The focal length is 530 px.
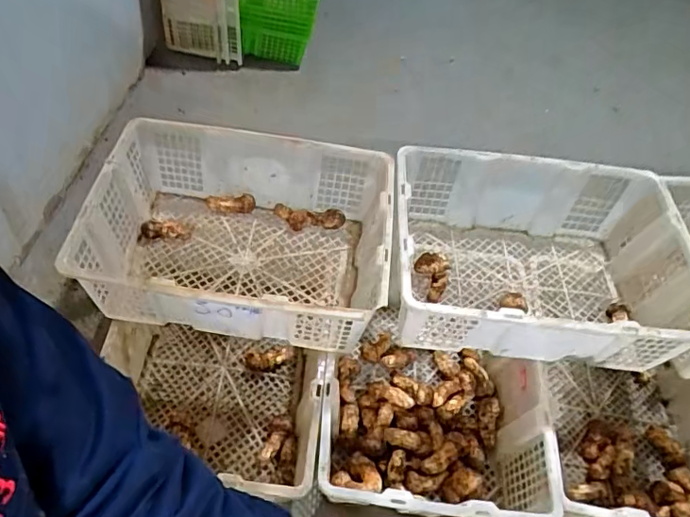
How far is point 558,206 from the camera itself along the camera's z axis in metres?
1.033

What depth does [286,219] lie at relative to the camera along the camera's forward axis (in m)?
0.996

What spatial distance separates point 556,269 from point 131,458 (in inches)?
34.76

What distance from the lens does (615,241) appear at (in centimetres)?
104.2

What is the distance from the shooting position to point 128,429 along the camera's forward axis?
336 mm

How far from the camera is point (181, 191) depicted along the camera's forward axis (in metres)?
1.017

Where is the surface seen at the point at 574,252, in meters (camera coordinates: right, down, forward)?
(0.440, -0.012, 1.052)

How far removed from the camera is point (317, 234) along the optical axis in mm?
1012

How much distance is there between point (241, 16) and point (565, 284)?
105.1 centimetres

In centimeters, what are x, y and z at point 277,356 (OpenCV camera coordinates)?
(-13.2, 19.1, 102.8)

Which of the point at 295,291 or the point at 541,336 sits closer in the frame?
the point at 541,336

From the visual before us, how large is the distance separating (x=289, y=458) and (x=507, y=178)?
0.640 metres

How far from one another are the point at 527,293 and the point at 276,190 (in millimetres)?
501

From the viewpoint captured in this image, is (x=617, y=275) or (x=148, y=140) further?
(x=617, y=275)

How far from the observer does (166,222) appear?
0.968m

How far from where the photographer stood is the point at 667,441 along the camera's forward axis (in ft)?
3.300

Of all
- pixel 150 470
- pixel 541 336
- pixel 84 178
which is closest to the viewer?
pixel 150 470

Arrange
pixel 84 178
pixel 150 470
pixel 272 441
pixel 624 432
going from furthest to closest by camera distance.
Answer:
pixel 84 178, pixel 624 432, pixel 272 441, pixel 150 470

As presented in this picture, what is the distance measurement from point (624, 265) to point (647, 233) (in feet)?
0.257

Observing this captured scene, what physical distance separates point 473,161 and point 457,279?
215 mm

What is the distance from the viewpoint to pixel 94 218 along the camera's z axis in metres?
0.802

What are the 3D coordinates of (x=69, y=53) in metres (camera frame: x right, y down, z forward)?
(-0.633, -0.471, 1.173)
